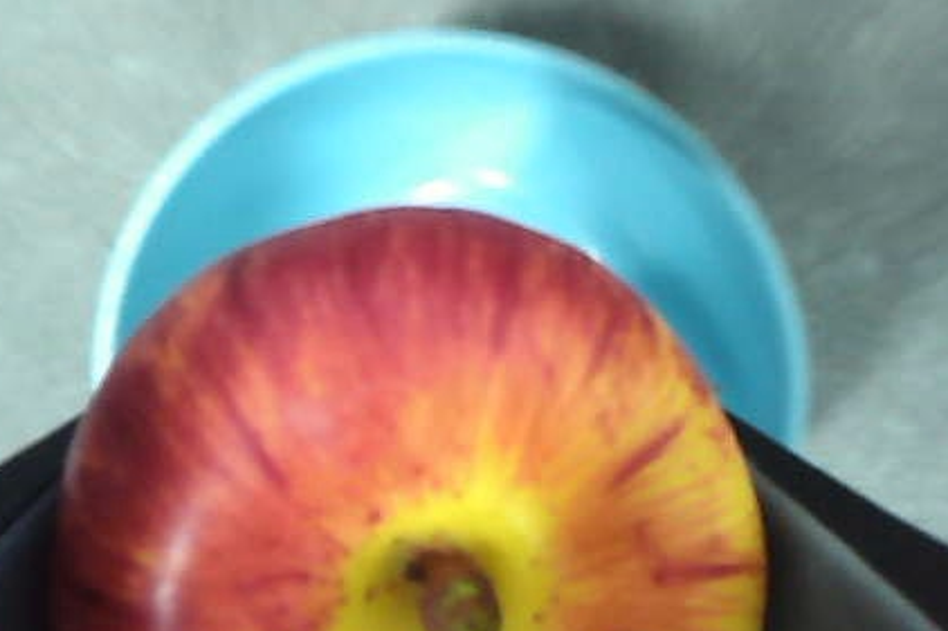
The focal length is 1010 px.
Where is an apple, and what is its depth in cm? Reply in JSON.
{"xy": [405, 447], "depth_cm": 8.3}
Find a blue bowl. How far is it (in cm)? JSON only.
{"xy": [504, 126], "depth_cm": 20.1}
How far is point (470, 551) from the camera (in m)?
0.083
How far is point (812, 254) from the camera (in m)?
0.218
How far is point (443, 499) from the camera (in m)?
0.083
